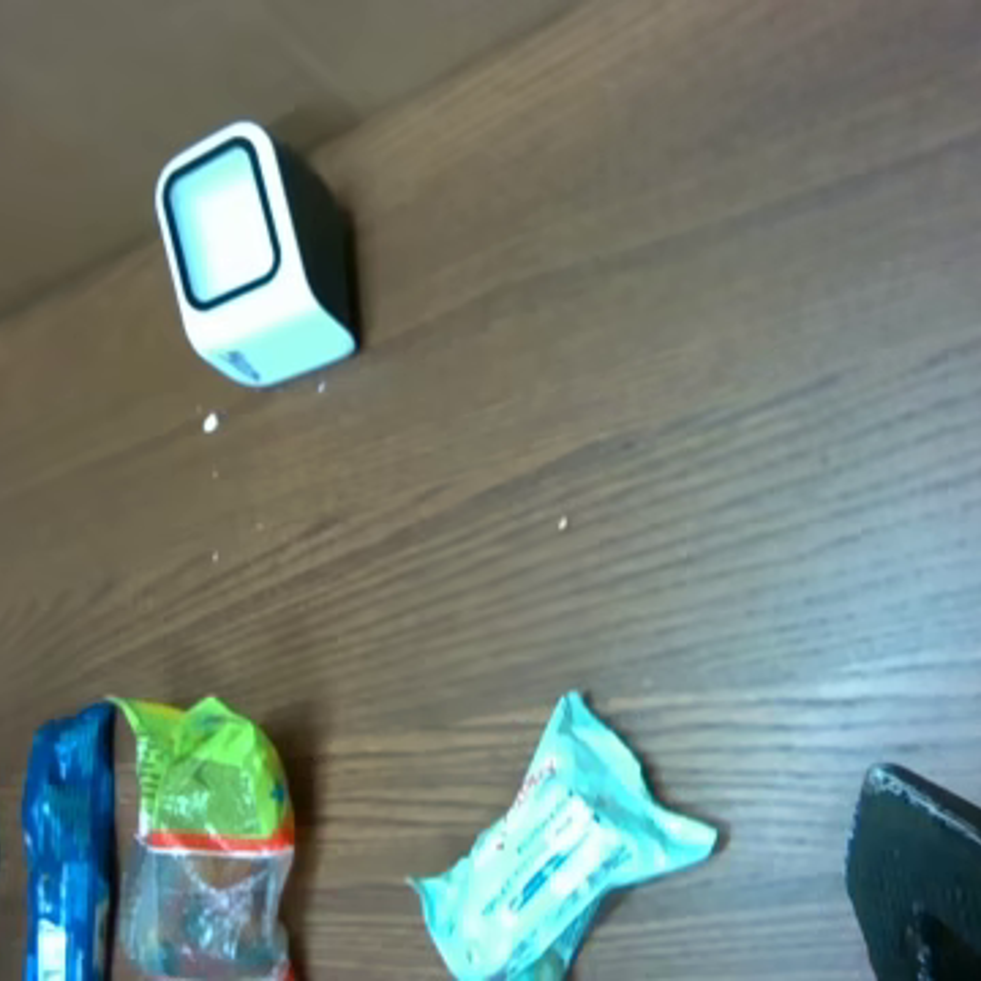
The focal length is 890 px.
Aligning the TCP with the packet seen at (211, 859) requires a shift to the left.
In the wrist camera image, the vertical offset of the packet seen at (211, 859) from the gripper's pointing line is 273 millimeters down.
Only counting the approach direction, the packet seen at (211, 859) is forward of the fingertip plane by 243 millimeters.
